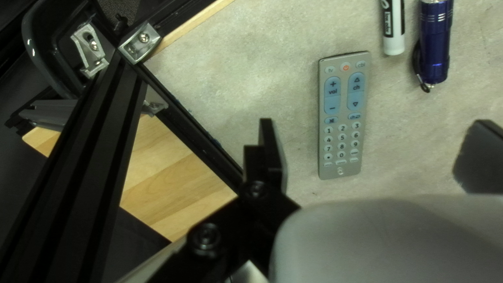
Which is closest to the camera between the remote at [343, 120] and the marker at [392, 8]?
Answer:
The marker
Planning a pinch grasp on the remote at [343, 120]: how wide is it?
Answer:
4.8 cm
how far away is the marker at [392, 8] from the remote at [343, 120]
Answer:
11.4 cm
